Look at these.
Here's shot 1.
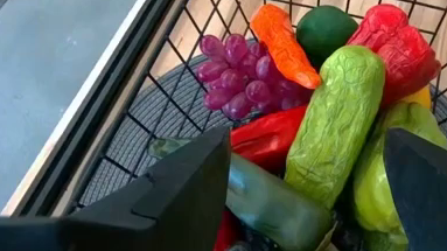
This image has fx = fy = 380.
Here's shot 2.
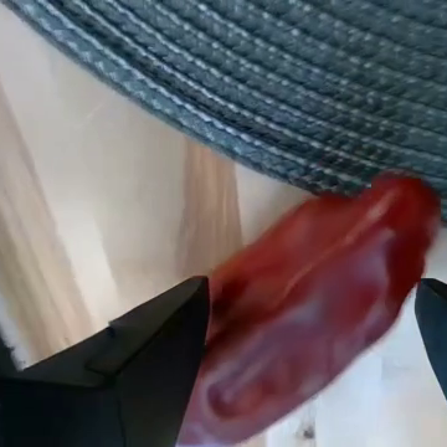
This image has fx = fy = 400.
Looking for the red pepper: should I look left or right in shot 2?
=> right
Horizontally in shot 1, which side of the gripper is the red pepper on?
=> right
